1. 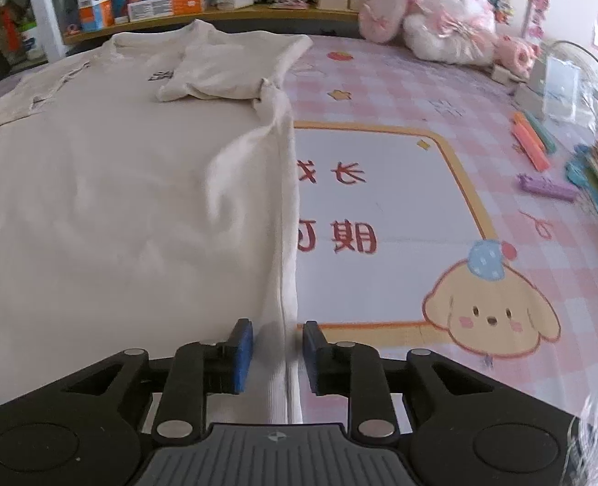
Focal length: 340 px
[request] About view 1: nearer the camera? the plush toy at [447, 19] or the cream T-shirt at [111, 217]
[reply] the cream T-shirt
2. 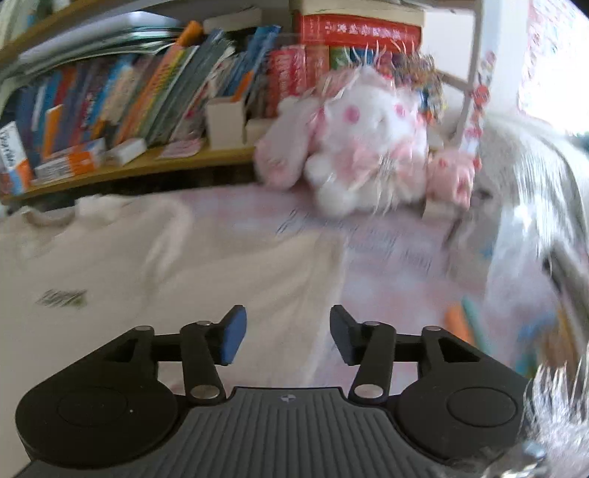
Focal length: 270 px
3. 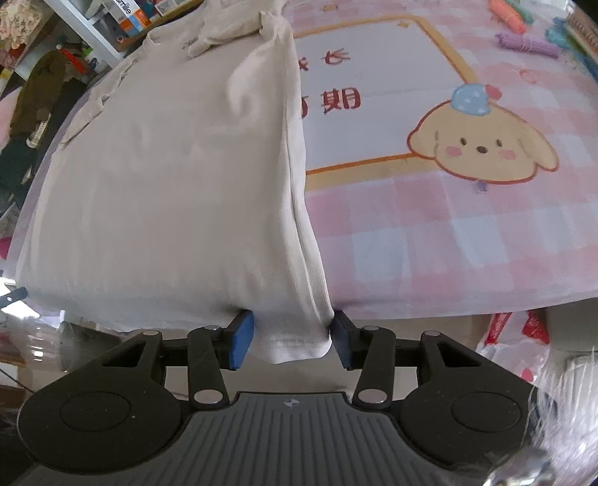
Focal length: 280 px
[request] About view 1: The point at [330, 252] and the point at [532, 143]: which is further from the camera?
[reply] the point at [532, 143]
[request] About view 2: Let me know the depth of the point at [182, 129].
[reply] approx. 40.7 cm
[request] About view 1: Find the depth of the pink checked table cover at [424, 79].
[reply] approx. 40.2 cm
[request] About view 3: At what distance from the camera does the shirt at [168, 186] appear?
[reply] approx. 20.2 cm
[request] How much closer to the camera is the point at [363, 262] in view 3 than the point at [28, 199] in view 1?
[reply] 9.3 cm
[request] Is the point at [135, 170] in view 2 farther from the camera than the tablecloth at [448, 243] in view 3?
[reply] yes
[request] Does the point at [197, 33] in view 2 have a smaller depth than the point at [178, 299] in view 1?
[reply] no
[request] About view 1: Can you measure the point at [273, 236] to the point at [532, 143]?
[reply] approx. 30.0 cm
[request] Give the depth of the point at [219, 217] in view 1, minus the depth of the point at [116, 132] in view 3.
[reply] -8.0 cm
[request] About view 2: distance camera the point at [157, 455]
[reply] approx. 3.4 cm
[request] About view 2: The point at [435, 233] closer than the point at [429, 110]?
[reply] yes
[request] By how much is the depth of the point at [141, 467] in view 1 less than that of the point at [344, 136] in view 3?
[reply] 12.0 cm
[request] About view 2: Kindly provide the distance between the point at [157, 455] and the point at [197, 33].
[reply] approx. 49.5 cm
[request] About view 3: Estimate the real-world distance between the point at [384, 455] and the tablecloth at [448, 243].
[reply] approx. 10.9 cm
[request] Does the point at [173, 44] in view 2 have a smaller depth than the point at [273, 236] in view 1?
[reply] no
